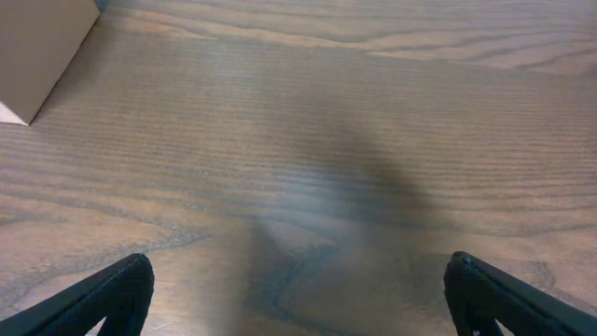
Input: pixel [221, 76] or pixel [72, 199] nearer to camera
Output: pixel [72, 199]
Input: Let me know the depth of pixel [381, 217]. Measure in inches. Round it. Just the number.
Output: 8
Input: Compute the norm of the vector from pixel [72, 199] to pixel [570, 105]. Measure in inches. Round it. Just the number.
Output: 16
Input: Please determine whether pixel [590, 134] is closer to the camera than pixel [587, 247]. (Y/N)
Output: N
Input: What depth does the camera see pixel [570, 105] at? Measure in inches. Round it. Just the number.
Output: 10
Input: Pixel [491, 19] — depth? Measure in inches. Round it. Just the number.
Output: 13
